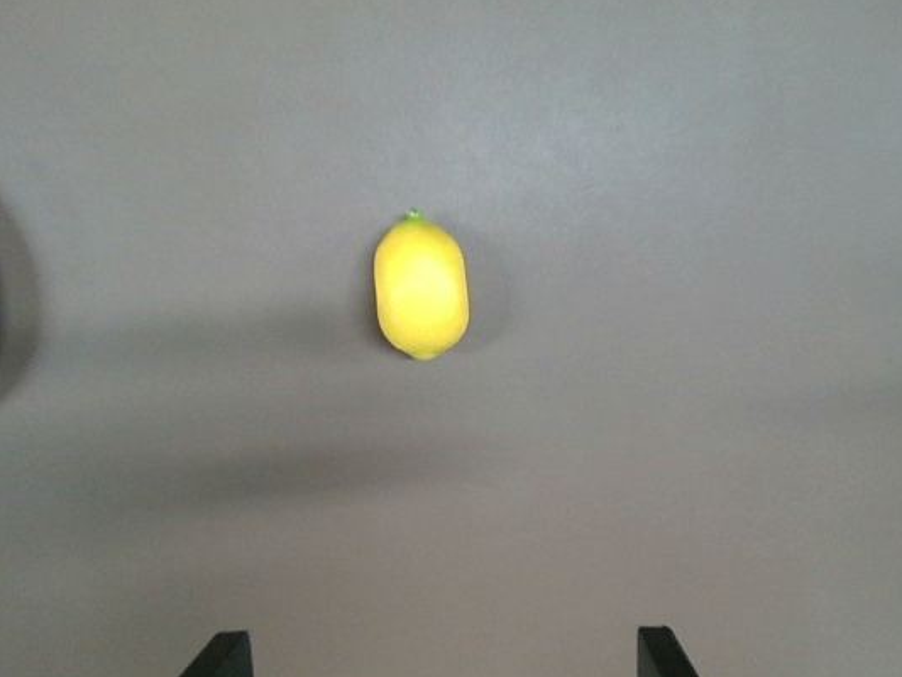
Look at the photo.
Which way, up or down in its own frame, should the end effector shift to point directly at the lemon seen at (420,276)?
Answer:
Up
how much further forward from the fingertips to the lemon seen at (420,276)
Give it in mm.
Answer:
Approximately 240mm
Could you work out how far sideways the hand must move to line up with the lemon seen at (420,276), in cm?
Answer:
Left: 2.8cm
